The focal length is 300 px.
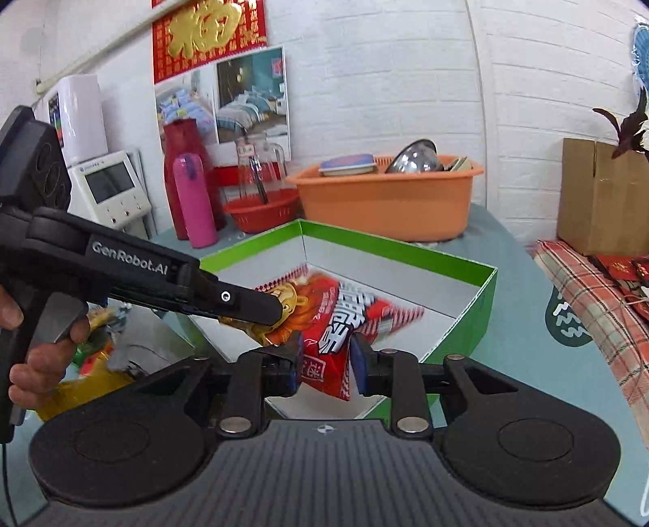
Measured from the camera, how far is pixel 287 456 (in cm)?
4.7

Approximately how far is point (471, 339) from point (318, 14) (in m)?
0.711

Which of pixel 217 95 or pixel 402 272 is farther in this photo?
pixel 217 95

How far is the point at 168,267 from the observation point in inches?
4.25

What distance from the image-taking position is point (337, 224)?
478 millimetres

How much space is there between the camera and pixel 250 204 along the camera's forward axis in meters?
0.662

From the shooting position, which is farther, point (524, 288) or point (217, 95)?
point (217, 95)

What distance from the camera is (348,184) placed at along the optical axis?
427 mm

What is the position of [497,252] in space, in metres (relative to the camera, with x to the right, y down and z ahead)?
(0.255, -0.017, 0.402)

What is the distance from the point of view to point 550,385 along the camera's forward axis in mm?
179

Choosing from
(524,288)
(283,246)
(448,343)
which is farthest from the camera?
(283,246)

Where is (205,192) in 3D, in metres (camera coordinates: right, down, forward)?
(-0.248, -0.144, 0.570)

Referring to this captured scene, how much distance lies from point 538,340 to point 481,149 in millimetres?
507

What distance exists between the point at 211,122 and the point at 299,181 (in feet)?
1.319

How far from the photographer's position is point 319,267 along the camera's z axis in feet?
1.392

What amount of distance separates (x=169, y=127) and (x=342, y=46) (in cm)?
43.5

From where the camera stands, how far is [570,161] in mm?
498

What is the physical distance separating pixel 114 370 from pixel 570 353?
15.06 inches

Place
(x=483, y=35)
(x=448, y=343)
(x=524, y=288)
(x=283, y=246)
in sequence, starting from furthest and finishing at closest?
(x=483, y=35) > (x=283, y=246) > (x=524, y=288) > (x=448, y=343)

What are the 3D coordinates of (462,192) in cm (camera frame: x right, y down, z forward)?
(20.1, -10.5, 41.0)

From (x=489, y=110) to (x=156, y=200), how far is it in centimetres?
94.0

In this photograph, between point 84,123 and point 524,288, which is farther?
point 84,123

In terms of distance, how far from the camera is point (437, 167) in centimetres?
41.8
